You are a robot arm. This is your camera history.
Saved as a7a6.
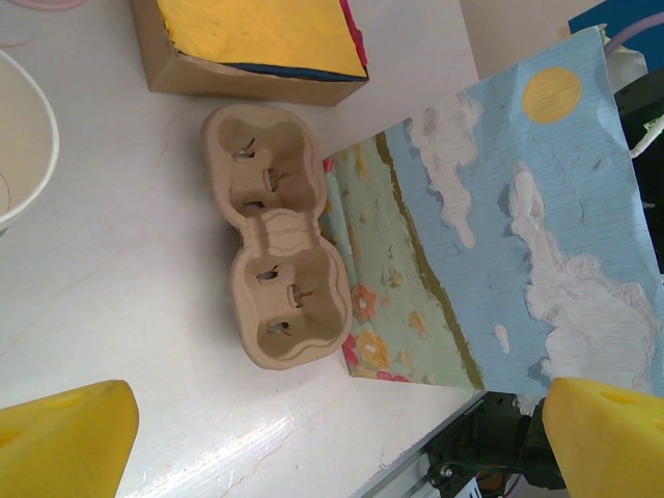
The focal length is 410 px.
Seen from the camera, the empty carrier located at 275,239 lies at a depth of 0.322 m.
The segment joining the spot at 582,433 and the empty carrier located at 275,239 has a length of 0.263 m.
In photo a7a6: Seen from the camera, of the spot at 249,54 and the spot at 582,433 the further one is the spot at 249,54.
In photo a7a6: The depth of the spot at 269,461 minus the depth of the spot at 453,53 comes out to -0.305 m.
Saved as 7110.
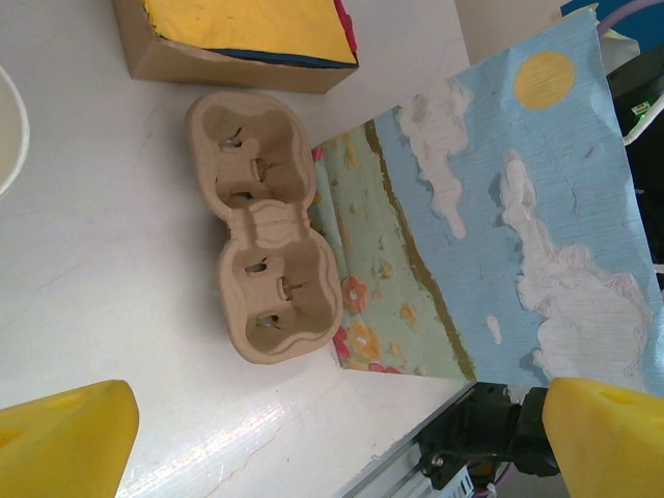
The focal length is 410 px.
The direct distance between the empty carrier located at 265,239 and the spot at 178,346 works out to 0.104 m.
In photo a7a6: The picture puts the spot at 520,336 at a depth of 0.259 m.
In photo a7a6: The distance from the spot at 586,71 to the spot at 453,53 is 0.490 m.
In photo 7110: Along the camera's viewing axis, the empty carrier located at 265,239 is 0.315 m out.
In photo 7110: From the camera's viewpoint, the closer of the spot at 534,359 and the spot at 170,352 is the spot at 534,359.
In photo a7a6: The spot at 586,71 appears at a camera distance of 0.211 m.
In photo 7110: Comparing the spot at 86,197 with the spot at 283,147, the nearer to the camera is the spot at 86,197.
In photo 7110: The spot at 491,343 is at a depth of 0.271 m.
